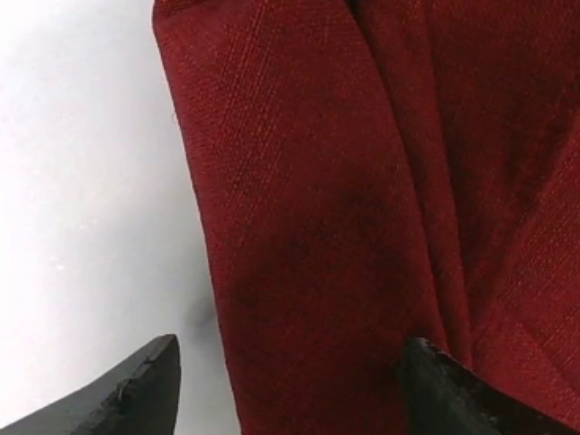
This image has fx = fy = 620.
Q: Point x=249, y=404 from point x=427, y=204, distance? I need it in millimeters. Roughly is fine.
A: I get 67 mm.
Q: I'd like the distance from the camera to point x=117, y=229. I need it in millimeters. Roughly is fine.
A: Somewhere near 165 mm.
Q: Is point x=322, y=259 more distant from the camera than 68 mm?
A: yes
Q: How far is point x=38, y=68 from point x=117, y=229? I need it in millimeters. Roughly is fine.
A: Straight line: 45 mm.
Q: Camera-to-point x=38, y=68 range? I need it in millimeters. Roughly is fine.
A: It's 162 mm away.
